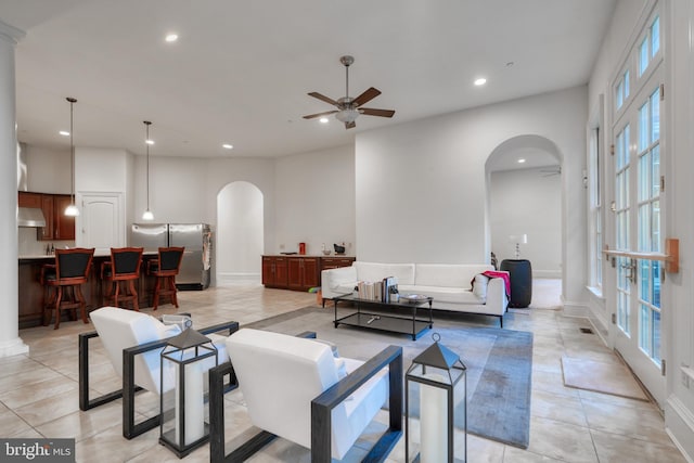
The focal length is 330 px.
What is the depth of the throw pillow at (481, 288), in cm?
449.6
